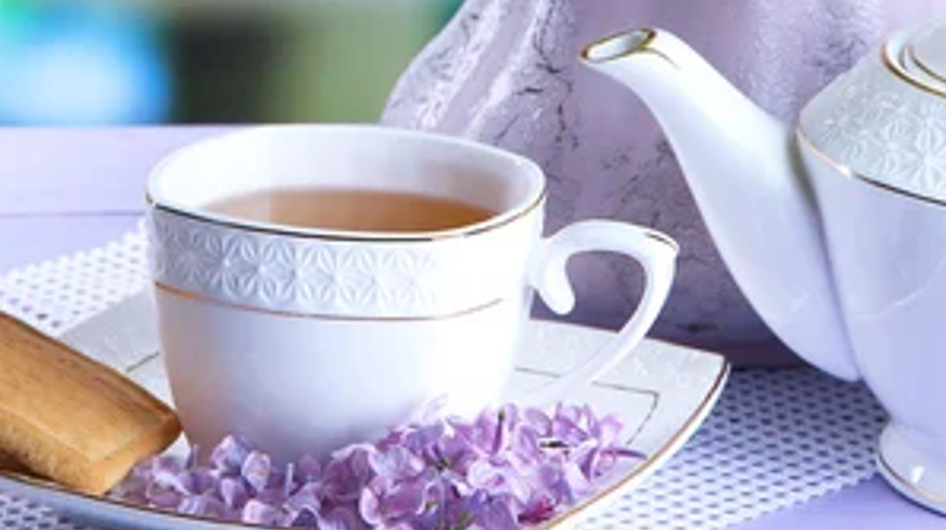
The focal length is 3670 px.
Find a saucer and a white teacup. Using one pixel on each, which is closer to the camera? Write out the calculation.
Saucer: pixel (541, 379), depth ≈ 82.0 cm
White teacup: pixel (357, 293), depth ≈ 74.3 cm
Comparison: 74.3 < 82.0
Closer: white teacup
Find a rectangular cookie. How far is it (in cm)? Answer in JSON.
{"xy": [36, 401], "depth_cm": 76.9}
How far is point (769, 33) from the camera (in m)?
0.852
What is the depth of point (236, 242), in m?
0.747
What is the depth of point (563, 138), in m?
0.863
